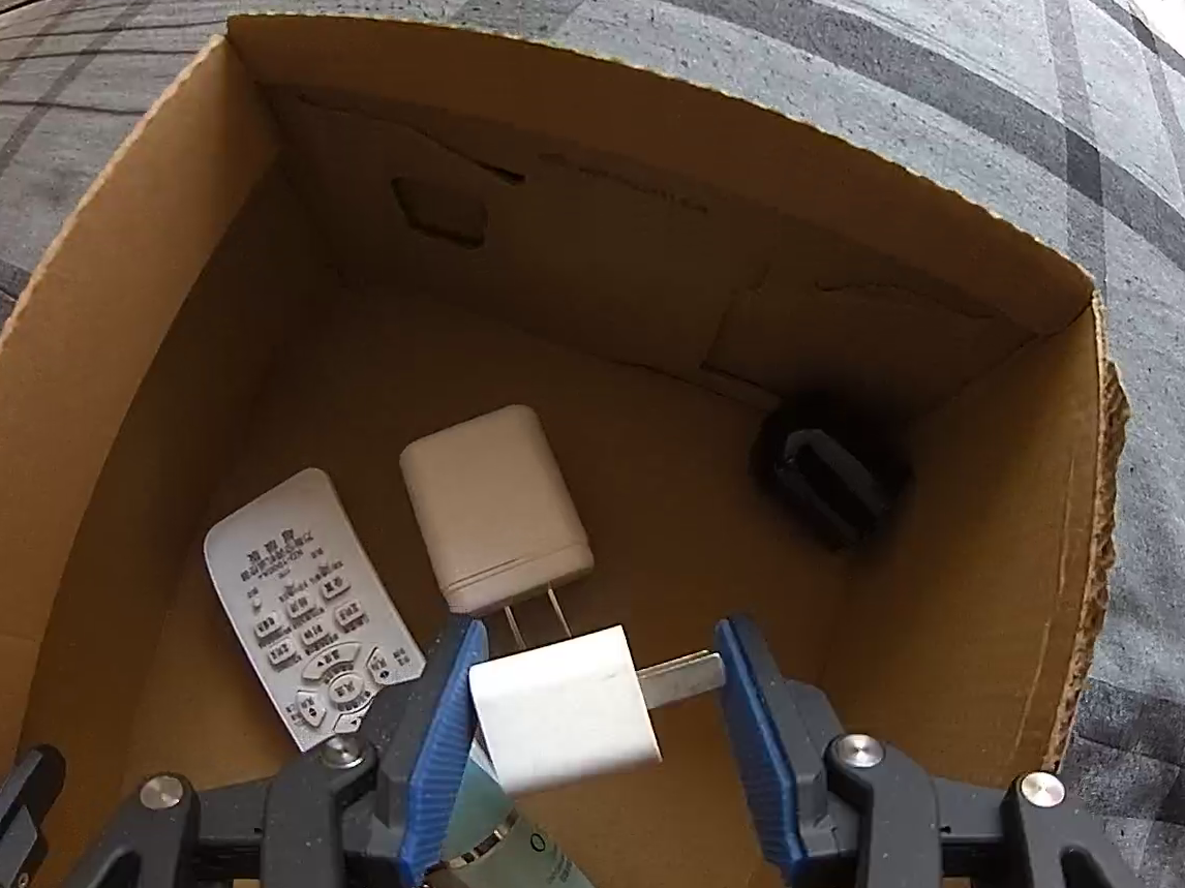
Question: 70 millimetres wide hole, the larger white charger pass or not
A) No
B) Yes
Answer: B

Question: Distance from the white remote seen at (305, 608) to the small white plug adapter seen at (564, 722)?
A) 182 millimetres
B) 342 millimetres
C) 97 millimetres
Answer: C

Question: Give the depth of the teal bottle relative to the camera.
A) 277 millimetres
B) 133 millimetres
Answer: B

Question: Find the distance between the small white plug adapter and the camera.
A) 209 millimetres
B) 44 millimetres
C) 96 millimetres
Answer: C

